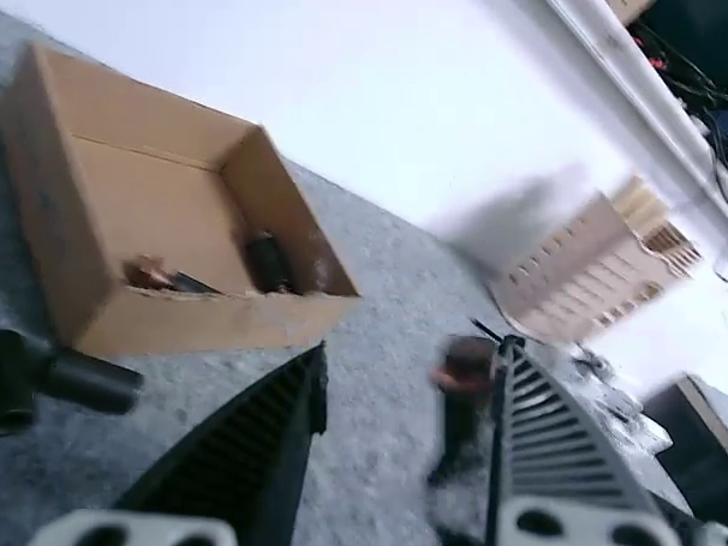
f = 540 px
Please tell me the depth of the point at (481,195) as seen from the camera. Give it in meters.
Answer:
0.60 m
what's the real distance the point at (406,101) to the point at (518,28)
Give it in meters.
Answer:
0.11 m
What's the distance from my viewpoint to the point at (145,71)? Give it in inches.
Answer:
16 in
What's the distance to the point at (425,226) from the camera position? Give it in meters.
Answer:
0.62 m
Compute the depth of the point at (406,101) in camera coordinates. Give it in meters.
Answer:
0.49 m
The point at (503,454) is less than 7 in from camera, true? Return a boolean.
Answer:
true
